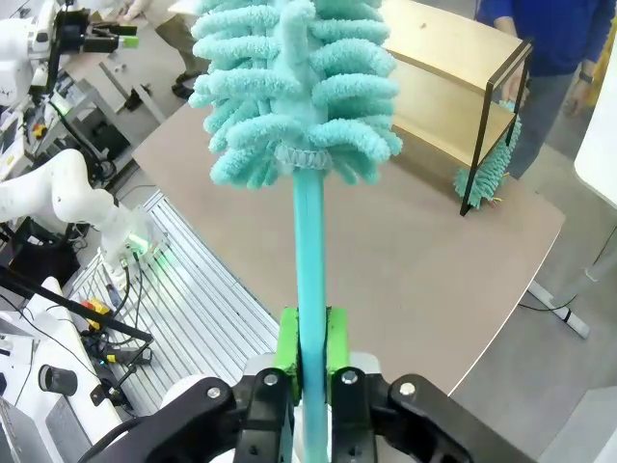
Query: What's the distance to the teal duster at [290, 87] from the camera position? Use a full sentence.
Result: Measured from the camera, the teal duster at [290, 87] is 3.7 in away.
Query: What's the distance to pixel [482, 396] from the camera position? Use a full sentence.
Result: Measured from the camera, pixel [482, 396] is 49.8 in away.
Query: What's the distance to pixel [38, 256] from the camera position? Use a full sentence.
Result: Measured from the camera, pixel [38, 256] is 71.3 in away.
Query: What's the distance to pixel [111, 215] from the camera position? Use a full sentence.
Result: Measured from the camera, pixel [111, 215] is 36.4 in away.
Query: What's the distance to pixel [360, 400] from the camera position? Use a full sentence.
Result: Measured from the camera, pixel [360, 400] is 3.5 in away.
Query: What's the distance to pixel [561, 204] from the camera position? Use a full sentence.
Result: Measured from the camera, pixel [561, 204] is 61.2 in away.
